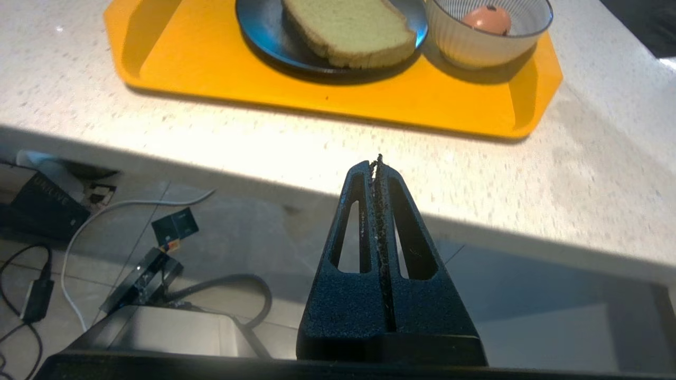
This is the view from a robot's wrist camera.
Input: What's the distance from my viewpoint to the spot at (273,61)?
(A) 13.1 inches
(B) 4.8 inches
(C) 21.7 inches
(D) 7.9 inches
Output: A
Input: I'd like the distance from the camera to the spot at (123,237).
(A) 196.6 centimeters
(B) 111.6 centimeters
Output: B
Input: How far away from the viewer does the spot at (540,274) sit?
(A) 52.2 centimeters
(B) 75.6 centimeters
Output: A
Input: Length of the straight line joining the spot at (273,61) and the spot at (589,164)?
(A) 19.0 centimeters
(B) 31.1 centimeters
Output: B
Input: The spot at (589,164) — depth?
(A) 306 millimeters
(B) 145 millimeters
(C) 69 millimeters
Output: A
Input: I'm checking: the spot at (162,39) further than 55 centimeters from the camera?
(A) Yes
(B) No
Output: B
